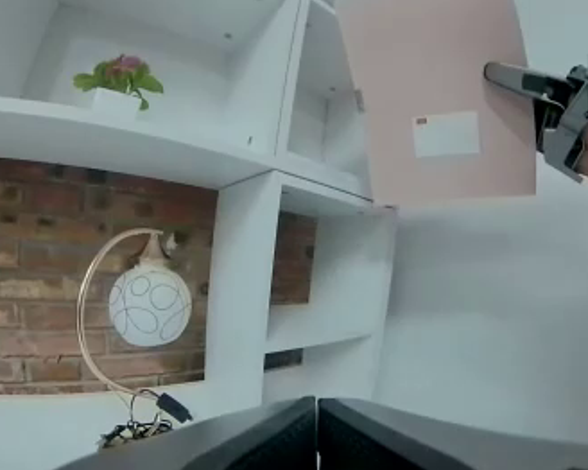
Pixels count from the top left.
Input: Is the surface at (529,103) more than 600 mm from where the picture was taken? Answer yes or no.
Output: no
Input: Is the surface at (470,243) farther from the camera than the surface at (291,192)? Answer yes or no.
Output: yes
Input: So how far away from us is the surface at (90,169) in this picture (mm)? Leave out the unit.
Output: 476
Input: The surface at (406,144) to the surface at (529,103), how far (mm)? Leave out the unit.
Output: 176
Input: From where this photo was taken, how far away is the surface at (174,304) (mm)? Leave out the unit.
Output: 385
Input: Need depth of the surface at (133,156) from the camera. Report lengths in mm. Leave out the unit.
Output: 364
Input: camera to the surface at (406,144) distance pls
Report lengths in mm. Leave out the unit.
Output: 372
